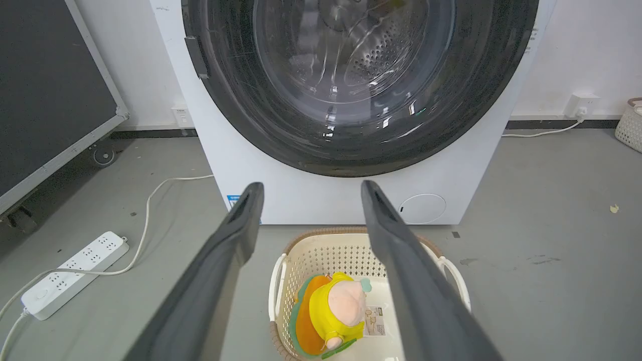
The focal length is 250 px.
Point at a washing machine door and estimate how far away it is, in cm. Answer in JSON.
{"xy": [358, 65], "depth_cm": 44.8}
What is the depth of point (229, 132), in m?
0.497
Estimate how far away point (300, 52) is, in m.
0.438
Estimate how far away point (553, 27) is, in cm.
79.2
